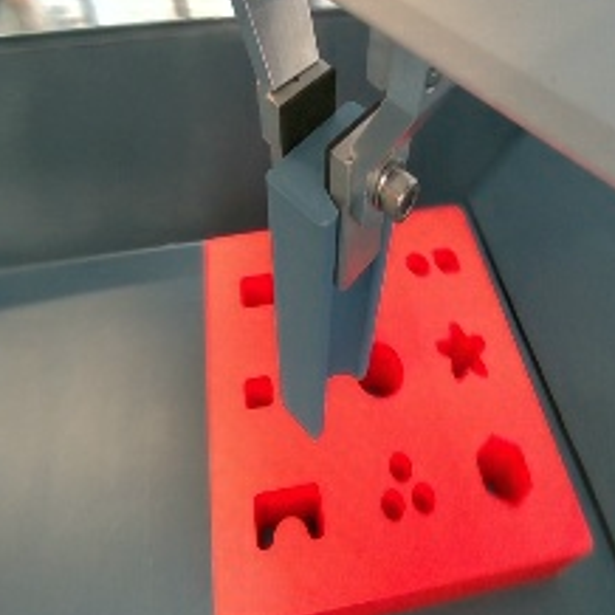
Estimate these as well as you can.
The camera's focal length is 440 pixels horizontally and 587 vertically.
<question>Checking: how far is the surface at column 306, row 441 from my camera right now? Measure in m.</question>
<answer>Approximately 0.290 m</answer>
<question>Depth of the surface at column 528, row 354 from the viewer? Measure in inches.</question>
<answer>Approximately 15.3 in</answer>
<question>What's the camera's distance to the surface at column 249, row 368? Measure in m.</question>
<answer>Approximately 0.315 m</answer>
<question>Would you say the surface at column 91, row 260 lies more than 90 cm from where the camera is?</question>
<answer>No</answer>
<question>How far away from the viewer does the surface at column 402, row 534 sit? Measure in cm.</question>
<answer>Approximately 26.4 cm</answer>
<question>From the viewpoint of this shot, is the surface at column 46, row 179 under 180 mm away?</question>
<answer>No</answer>
